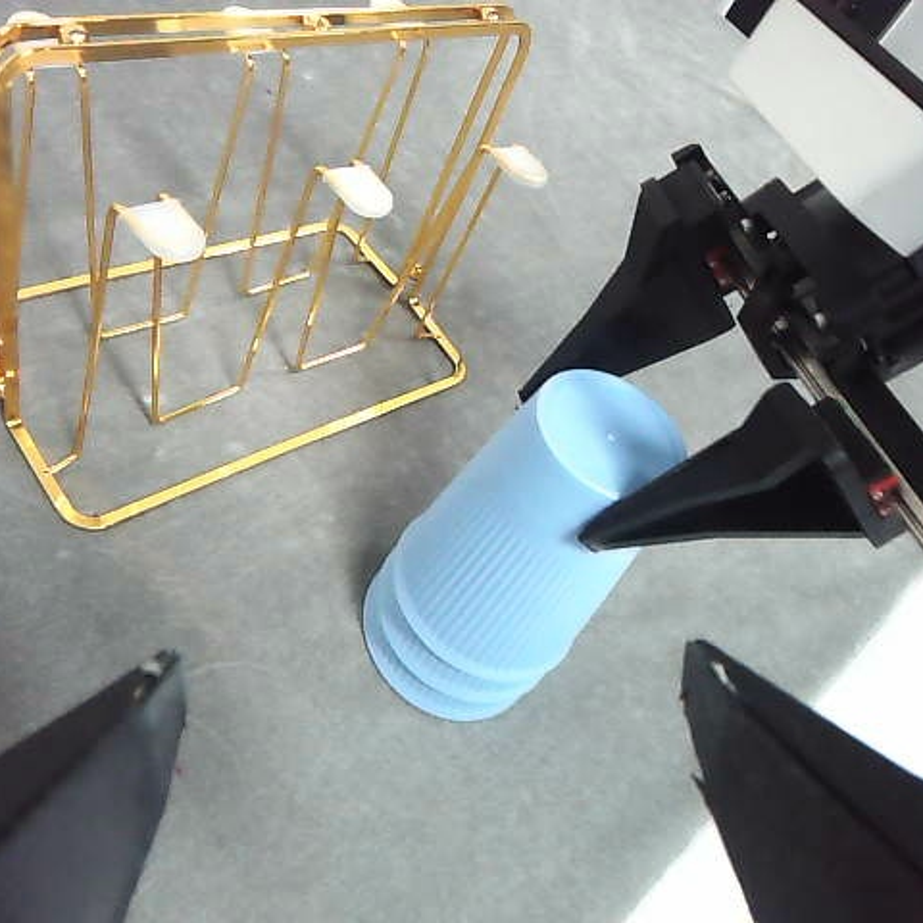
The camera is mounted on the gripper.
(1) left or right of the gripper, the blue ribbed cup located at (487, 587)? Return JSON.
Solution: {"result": "right"}
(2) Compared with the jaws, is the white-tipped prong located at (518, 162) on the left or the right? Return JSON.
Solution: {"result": "right"}
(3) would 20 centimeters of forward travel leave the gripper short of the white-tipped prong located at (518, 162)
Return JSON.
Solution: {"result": true}
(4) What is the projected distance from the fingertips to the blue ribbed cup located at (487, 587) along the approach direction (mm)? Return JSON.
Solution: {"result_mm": 167}
